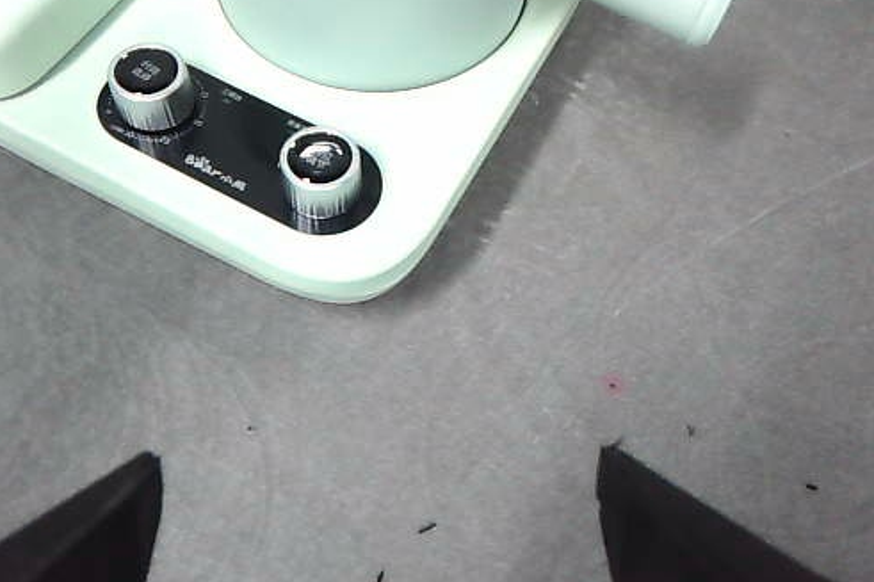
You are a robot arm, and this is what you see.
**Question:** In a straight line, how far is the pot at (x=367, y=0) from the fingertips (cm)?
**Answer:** 24.1 centimetres

